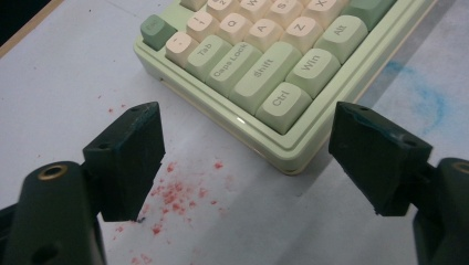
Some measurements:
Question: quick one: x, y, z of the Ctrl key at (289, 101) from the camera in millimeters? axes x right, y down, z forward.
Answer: (25, -15, 110)

